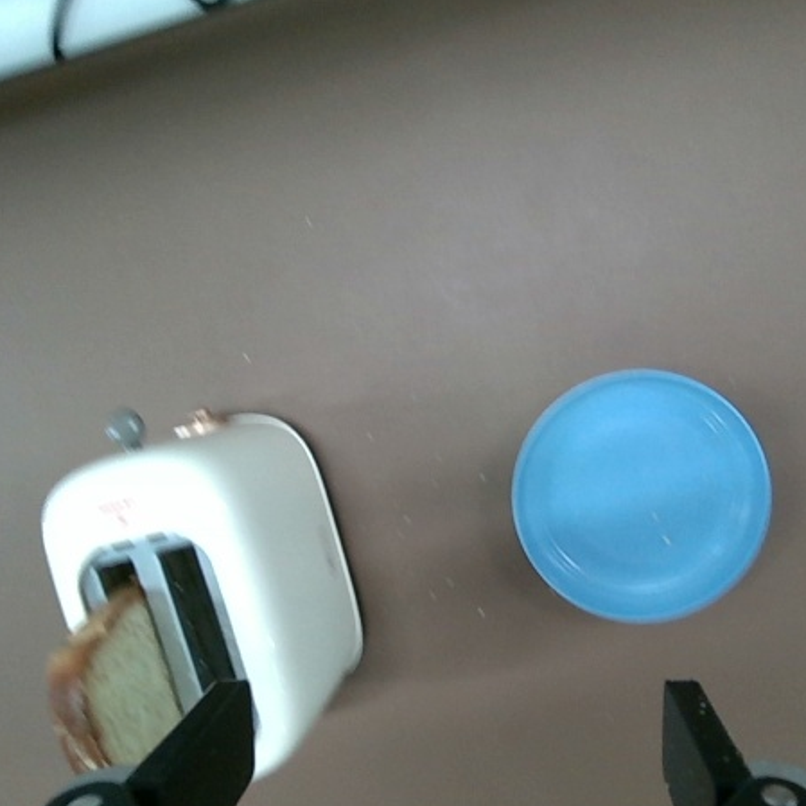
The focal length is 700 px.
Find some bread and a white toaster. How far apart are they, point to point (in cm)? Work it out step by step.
Bread: pixel (110, 683), depth ≈ 38.7 cm
White toaster: pixel (214, 517), depth ≈ 42.0 cm
Difference across the image ≈ 10.0 cm
Depth difference = 42.0 - 38.7 = 3.3 cm
Straight-line distance = √(difference across the image² + depth difference²) = √(10.0² + 3.3²) = 10.5 cm
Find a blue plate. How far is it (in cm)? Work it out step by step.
Position in the image: (639, 494)
Edge pixels: (523, 543), (760, 448)
Span in the image = √((760 - 523)² + (543 - 448)²) = 255 px
Real span ≈ 19.7 cm
Depth = focal length · real span / span in the image = 700 · 19.7 / 255 = 54.1 cm
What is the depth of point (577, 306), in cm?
54.7
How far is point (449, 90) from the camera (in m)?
0.530
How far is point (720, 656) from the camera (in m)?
0.578
